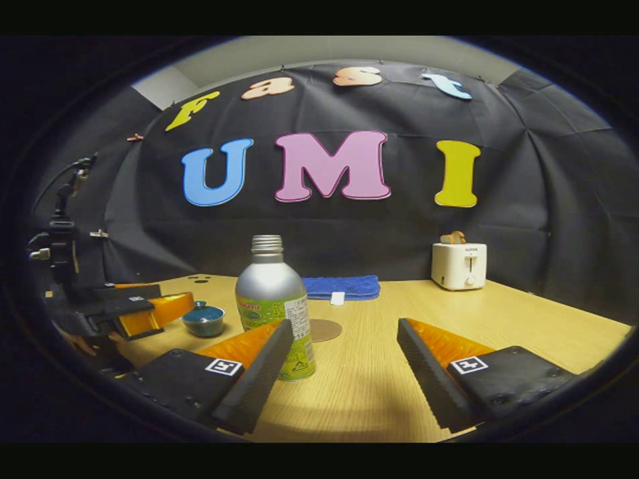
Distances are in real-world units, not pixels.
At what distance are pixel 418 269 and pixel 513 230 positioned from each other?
0.393 m

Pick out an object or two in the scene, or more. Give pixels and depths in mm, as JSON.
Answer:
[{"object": "bottle", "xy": [275, 303], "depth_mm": 164}, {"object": "teacup", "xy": [204, 320], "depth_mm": 263}]

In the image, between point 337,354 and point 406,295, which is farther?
point 406,295

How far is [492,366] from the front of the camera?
0.169 ft

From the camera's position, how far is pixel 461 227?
557 mm

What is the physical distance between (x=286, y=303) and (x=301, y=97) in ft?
2.491

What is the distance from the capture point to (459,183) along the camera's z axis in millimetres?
539

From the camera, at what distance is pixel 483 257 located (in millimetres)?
418

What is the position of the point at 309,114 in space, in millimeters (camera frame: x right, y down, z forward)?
(-46, -469, 593)

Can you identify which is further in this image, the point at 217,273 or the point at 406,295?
the point at 217,273

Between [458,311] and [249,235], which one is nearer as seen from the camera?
[458,311]

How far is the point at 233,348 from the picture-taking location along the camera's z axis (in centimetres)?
10.1

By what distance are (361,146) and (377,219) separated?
26.1 centimetres

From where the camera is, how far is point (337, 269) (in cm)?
65.0

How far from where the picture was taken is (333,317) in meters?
0.379

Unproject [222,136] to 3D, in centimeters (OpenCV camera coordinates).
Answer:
(-37.0, -43.1, 64.1)

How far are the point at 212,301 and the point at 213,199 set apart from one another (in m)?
0.403

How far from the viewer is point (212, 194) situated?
2.200 ft
